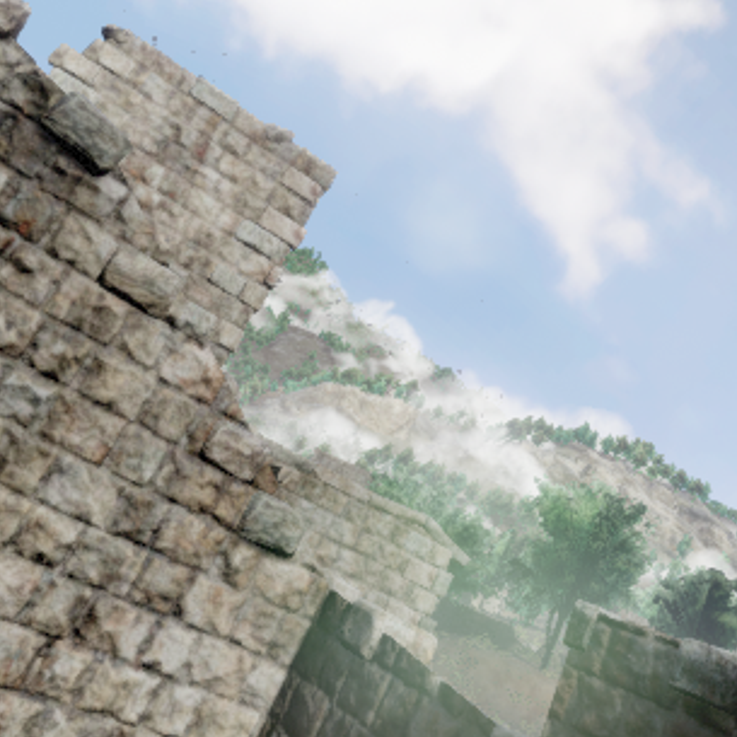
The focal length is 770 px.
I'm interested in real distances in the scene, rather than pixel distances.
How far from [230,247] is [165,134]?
2078 mm

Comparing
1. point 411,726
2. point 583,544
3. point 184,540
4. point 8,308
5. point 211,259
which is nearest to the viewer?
point 411,726

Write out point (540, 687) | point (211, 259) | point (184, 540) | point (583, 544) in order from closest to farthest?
point (184, 540), point (211, 259), point (540, 687), point (583, 544)

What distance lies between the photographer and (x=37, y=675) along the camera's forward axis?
732 centimetres

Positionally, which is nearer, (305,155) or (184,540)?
(184,540)

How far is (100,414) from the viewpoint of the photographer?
24.8ft

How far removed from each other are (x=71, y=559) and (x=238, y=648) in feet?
6.31

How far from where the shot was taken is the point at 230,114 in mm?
13125

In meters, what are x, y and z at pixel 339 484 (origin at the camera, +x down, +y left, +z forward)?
(2.07, 0.44, 14.53)

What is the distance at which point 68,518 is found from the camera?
743 cm

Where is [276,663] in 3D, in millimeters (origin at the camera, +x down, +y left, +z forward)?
(3020, 888, 8452)

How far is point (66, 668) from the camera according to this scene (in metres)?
7.44

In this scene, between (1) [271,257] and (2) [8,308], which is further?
(1) [271,257]

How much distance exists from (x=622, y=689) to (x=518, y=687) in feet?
146

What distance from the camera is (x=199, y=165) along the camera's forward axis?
42.4ft

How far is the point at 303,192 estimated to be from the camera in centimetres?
1347

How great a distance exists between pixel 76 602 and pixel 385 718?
2.95 meters

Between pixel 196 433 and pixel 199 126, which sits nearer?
pixel 196 433

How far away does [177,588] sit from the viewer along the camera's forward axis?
26.0 feet

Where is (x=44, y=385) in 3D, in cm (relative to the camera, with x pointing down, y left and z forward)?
(11, 282, 732)

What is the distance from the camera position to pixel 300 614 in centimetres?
858

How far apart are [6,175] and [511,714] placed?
43586 millimetres

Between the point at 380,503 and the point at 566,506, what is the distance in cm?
3720
